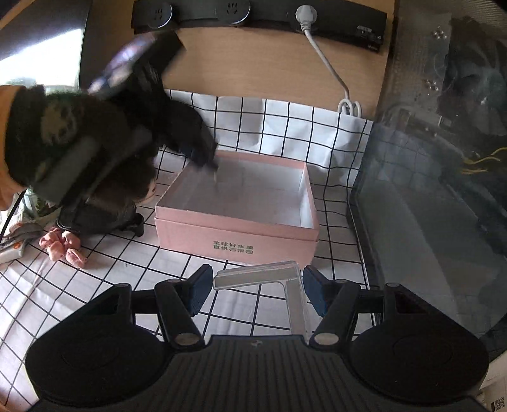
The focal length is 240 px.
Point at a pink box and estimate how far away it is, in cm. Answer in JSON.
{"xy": [257, 215], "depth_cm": 37.9}
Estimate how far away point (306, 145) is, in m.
0.42
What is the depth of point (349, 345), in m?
0.05
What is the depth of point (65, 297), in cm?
20.5
